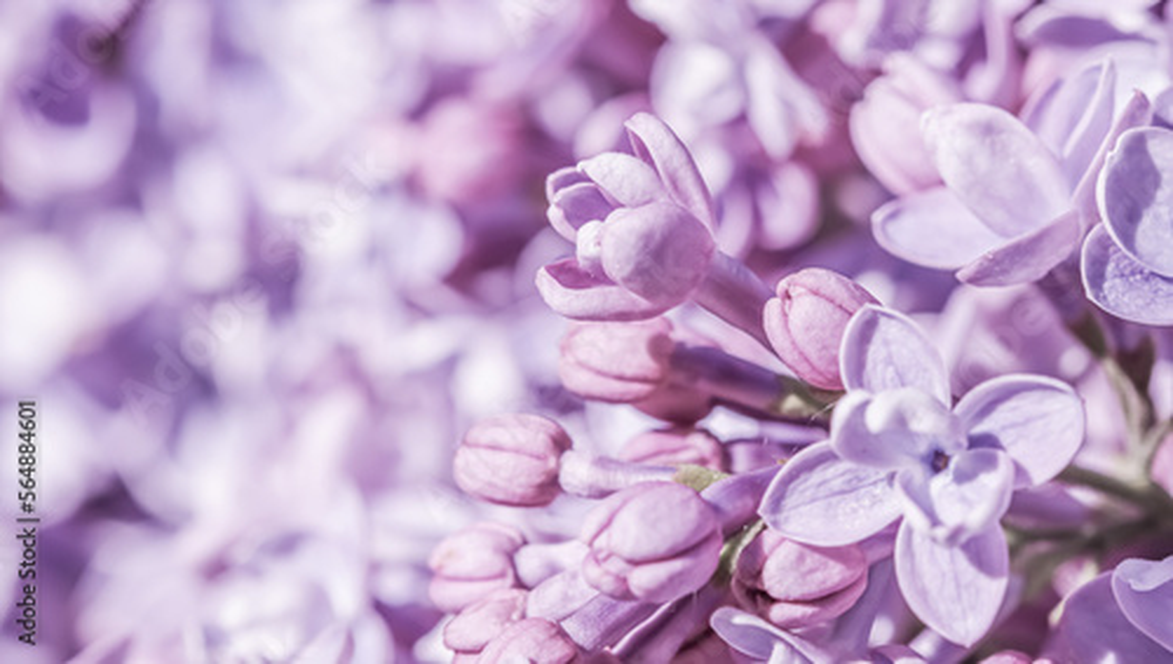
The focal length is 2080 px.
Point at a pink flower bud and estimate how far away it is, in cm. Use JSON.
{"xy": [651, 543], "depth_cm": 11.3}
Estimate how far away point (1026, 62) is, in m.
0.15
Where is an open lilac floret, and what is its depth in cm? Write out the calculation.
Pixel: (925, 470)
Edges: (880, 308), (974, 641)
Size in the image = √((974 − 880)² + (641 − 308)²) = 346 px
Physical size ≈ 1.9 cm
Distance from the camera = focal length × physical size ÷ size in the image = 2080 × 1.9 ÷ 346 = 11.4 cm
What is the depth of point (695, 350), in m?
0.13
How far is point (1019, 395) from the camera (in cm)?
11.3
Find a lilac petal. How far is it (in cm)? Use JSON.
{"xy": [995, 165], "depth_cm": 12.2}
